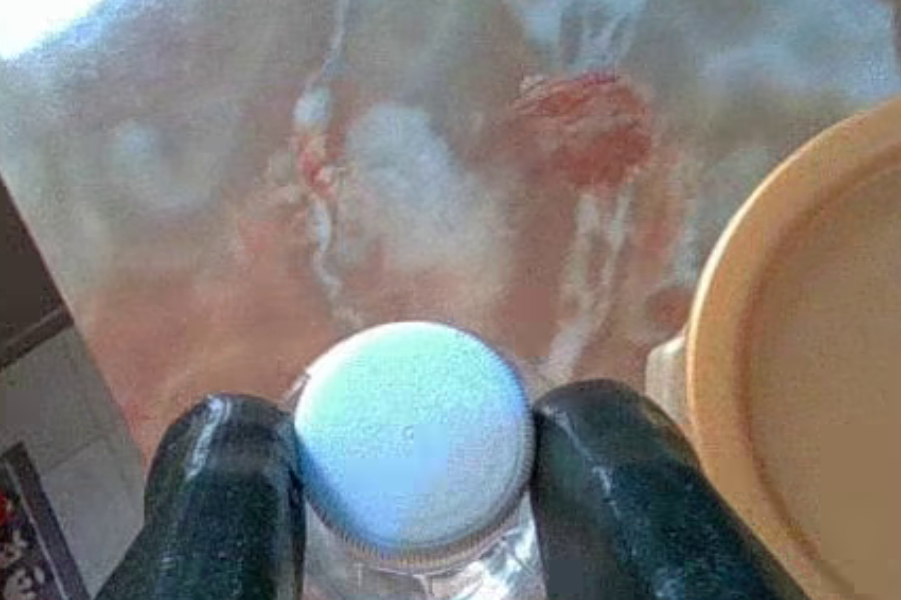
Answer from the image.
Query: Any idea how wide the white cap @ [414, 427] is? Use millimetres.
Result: approx. 26 millimetres
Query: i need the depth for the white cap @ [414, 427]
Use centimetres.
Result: approx. 9.7 centimetres
